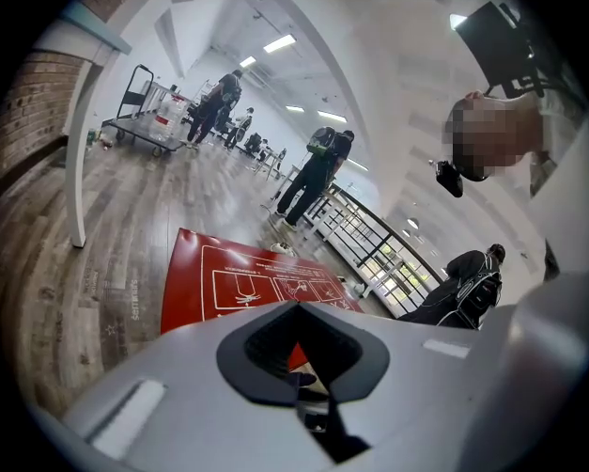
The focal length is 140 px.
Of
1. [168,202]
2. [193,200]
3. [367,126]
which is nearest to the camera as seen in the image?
[168,202]

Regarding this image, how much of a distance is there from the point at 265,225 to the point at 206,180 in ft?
2.979

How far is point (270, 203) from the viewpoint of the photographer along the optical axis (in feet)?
7.932

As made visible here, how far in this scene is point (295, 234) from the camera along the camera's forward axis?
6.803ft

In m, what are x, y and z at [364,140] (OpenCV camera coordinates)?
(1.508, -2.043, 2.498)

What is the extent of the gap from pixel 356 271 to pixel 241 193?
2.341 metres

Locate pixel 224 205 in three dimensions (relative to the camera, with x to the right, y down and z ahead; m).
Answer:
(-0.728, -0.314, 1.360)

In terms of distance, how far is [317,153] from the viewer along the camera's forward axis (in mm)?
1675

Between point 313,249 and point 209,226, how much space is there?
1.443m

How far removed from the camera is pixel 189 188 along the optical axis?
1139mm

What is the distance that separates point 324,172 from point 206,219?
1555 mm

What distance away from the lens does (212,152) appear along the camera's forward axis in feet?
8.624

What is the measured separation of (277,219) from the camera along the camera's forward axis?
206.6 centimetres

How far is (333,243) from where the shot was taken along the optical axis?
2768 millimetres

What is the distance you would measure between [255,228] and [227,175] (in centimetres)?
136.1

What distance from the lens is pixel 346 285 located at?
1.814 m

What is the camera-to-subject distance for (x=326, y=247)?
254.7 cm

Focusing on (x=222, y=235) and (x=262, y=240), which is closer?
(x=222, y=235)

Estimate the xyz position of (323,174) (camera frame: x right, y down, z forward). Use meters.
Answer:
(0.399, -0.847, 1.829)

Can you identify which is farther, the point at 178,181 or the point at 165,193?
the point at 178,181

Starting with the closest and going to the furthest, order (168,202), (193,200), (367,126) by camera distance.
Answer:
(168,202) < (193,200) < (367,126)

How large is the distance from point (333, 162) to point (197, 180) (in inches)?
67.29

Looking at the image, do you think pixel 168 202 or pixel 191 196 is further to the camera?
pixel 191 196
